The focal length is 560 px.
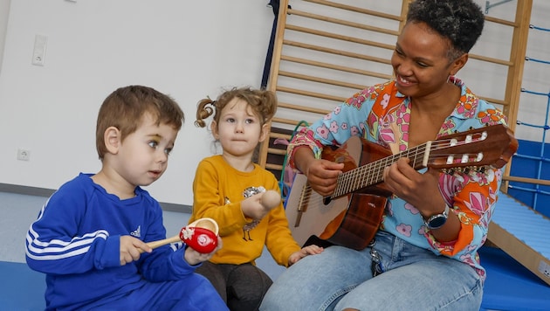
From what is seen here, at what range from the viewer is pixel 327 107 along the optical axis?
4.28 metres

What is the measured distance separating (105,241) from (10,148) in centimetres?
309

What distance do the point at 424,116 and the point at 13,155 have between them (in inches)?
129

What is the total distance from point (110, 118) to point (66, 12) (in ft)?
9.48

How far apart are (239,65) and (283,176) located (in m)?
1.00

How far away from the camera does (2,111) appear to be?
3.86m

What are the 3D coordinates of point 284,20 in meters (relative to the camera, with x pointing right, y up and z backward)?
(0.06, 0.93, -3.86)

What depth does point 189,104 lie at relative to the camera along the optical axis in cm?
412

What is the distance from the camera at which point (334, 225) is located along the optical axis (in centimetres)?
159

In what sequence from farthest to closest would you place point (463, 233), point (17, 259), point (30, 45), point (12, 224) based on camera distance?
point (30, 45) > point (12, 224) > point (17, 259) > point (463, 233)

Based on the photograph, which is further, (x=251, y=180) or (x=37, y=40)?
(x=37, y=40)

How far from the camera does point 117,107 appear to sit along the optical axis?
1.36 metres

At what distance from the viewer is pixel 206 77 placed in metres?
4.13

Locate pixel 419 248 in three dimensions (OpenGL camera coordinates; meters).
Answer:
(0.37, -0.24, -1.43)

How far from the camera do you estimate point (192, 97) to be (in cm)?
412

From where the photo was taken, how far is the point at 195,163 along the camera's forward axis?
4.15 meters

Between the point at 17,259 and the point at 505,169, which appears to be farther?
the point at 505,169

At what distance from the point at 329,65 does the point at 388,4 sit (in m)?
0.74

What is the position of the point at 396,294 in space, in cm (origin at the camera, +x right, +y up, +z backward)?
(27, -31, -124)

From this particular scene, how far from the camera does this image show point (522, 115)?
4.49 m

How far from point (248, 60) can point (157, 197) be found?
1.22 m

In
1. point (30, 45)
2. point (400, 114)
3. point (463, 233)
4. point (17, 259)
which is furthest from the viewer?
point (30, 45)
